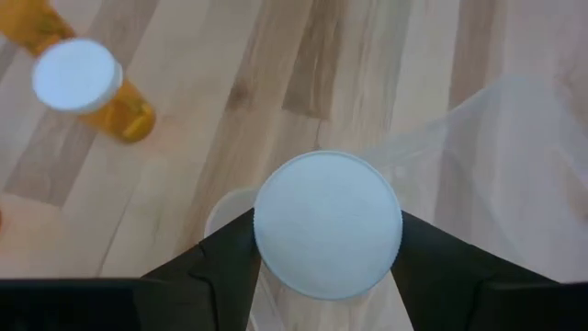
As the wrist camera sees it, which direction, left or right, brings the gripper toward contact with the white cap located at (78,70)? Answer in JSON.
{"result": "left"}
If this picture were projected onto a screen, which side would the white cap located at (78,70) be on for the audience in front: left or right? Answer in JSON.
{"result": "left"}
